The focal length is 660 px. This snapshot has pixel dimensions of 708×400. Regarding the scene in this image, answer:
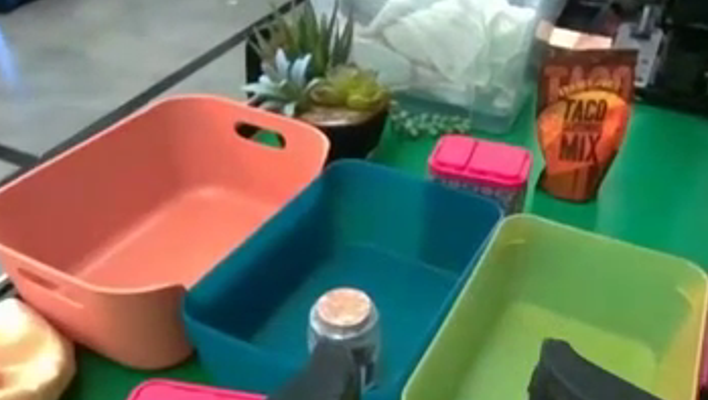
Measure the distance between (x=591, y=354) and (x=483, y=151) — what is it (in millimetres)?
158

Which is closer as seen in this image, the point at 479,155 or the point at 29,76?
the point at 479,155

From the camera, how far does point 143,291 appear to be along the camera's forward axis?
13.72 inches

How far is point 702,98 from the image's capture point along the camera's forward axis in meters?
0.715

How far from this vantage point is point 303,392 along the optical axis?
0.270ft

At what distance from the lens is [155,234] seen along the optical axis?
515 millimetres

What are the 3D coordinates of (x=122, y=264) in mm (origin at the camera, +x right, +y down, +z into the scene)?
(-169, 48, 486)

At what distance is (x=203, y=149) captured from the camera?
0.542m

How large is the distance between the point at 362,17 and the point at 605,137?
10.50 inches

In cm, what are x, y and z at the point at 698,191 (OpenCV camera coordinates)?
(31.5, -0.7, 58.8)

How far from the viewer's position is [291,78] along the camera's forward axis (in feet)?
1.769

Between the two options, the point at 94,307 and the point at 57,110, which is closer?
the point at 94,307

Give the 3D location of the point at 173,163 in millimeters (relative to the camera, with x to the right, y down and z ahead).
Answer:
(-143, -28, 535)

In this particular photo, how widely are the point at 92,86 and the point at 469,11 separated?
96.62 inches

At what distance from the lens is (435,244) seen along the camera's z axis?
475 mm

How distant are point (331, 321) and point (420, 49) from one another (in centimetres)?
36.5

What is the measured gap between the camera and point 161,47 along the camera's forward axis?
10.159 ft

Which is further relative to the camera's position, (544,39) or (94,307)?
(544,39)

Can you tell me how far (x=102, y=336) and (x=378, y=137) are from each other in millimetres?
286

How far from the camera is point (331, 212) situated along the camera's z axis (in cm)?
48.2

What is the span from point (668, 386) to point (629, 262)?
0.081 meters

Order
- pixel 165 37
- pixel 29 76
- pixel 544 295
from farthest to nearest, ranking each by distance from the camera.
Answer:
pixel 165 37 → pixel 29 76 → pixel 544 295

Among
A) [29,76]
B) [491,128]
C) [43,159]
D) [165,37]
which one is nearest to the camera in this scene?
[491,128]
